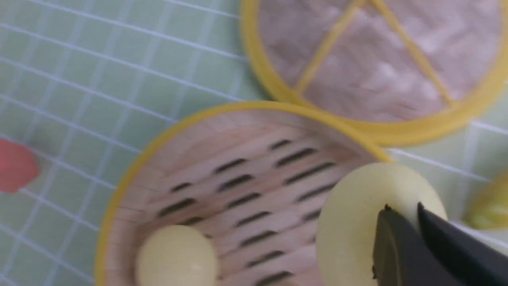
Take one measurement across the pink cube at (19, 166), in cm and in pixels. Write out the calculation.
Physical size ≈ 4.3 cm
Edges: (19, 144), (19, 188)
Size in the image = 188 - 144 = 44 px
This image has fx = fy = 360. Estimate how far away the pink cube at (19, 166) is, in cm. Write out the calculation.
Depth = focal length · physical size / size in the image = 360 · 4.3 / 44 = 35.2 cm
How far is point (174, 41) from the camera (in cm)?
36.2
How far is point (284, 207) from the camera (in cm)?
26.2
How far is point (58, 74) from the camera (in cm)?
39.0
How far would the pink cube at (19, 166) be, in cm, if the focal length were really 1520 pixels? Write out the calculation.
Depth = focal length · physical size / size in the image = 1520 · 4.3 / 44 = 148.5 cm
